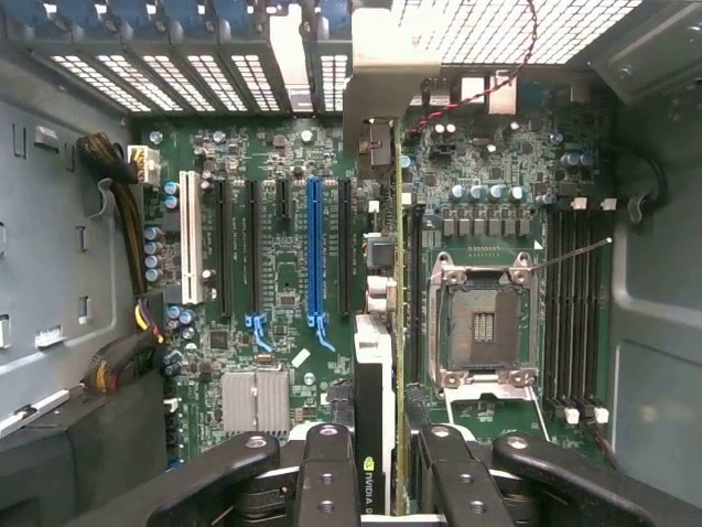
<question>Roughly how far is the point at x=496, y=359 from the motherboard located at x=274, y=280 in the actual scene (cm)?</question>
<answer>16.2 centimeters</answer>
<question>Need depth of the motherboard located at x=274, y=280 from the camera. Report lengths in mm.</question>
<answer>294 millimeters</answer>
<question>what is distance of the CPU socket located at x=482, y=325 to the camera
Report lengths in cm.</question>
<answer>29.8 centimeters</answer>
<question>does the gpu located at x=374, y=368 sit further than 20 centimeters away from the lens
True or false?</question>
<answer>False</answer>
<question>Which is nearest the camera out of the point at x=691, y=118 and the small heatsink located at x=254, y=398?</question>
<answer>The point at x=691, y=118</answer>
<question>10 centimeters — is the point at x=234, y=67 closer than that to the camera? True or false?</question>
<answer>False</answer>
